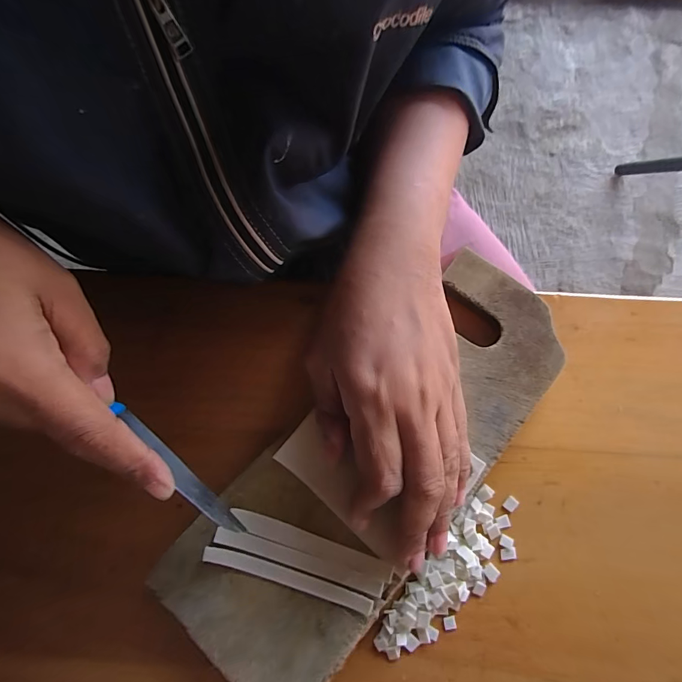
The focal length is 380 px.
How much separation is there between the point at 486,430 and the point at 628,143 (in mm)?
1313

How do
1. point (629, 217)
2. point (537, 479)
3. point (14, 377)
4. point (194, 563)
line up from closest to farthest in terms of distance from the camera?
point (14, 377)
point (194, 563)
point (537, 479)
point (629, 217)

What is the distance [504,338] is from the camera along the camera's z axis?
0.743 feet

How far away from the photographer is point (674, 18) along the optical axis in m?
1.164

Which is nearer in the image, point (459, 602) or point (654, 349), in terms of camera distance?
point (459, 602)

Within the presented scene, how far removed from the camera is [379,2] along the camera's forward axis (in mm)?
148

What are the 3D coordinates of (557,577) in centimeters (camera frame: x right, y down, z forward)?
(12.0, 13.1, 20.8)

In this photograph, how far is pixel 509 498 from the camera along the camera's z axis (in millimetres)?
218

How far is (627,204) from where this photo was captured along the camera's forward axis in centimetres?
105.2

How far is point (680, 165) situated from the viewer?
894 mm

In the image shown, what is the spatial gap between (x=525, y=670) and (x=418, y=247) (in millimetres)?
233

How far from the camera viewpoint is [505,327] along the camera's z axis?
0.747 feet

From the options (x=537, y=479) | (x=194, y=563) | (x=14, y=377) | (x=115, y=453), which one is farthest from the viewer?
(x=537, y=479)

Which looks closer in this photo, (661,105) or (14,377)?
(14,377)

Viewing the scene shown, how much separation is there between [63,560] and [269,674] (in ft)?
0.434

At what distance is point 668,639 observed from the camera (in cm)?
20.0

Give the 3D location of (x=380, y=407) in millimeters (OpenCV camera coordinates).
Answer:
(18, 30, 172)

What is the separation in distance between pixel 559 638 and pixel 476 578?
5.2cm

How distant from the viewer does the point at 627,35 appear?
115.5 centimetres

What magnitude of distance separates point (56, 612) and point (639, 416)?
35.7cm

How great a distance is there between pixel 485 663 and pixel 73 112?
1.055ft

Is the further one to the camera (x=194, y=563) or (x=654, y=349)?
(x=654, y=349)

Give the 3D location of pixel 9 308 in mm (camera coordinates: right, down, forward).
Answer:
(-118, -12, 134)
